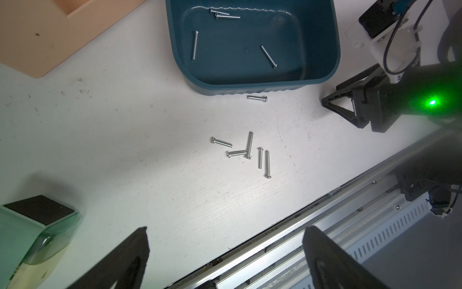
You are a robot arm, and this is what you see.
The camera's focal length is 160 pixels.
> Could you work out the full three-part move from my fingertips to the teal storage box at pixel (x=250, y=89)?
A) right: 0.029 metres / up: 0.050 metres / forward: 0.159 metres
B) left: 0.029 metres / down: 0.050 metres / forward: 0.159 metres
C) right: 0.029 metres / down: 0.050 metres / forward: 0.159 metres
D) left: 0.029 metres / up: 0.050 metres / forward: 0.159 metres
A)
